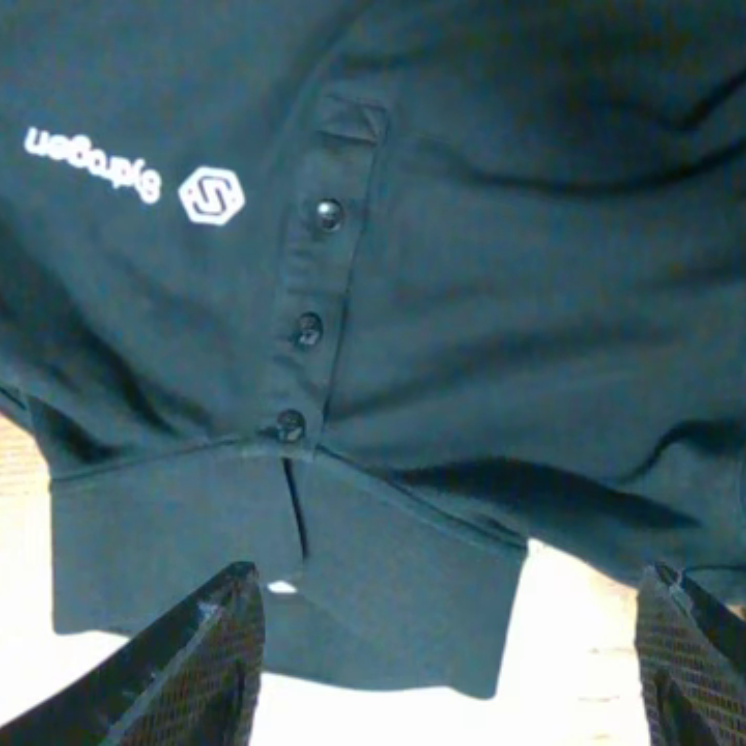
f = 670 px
Input: Would you be wrong to say the hexagon logo at (212,197) is in neither the centre nor the left of the picture?
[a] no
[b] yes
Output: [b]
Input: The hexagon logo at (212,197) lands on which side, right or left, if the image is flipped top-to-bottom?
[a] left
[b] right
Output: [a]
